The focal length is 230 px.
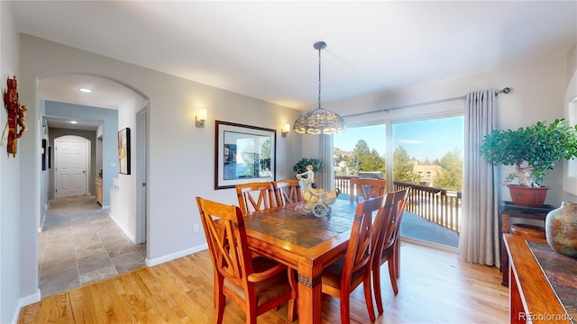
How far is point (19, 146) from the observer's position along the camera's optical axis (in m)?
2.04

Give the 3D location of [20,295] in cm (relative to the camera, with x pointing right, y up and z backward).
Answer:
(-239, -119, -201)

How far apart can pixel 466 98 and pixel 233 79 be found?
314 cm

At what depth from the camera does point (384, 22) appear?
6.17ft

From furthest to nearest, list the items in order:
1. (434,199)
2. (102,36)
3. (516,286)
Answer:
(434,199) → (102,36) → (516,286)

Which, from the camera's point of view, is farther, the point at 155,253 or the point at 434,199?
the point at 434,199

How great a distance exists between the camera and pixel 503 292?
7.27 feet

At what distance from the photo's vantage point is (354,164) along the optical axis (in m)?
4.21

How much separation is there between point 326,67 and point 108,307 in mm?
3319

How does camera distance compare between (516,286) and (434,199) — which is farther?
(434,199)

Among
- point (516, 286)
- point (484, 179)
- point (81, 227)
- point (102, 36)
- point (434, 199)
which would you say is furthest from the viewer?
point (81, 227)

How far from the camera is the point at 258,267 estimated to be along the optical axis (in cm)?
171

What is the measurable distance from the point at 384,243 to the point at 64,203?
29.1 ft

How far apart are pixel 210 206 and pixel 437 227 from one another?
3.60m

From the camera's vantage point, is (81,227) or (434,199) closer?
(434,199)

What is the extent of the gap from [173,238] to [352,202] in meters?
2.42

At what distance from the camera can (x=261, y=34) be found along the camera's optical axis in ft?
6.77

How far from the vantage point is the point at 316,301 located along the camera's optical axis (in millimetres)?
1308

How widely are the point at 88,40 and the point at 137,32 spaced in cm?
56

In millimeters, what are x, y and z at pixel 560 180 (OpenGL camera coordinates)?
(2975, -202, -2467)

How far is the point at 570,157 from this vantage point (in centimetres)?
209

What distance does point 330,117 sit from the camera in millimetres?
2301

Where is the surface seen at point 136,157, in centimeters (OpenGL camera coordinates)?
(-233, 8, -346)
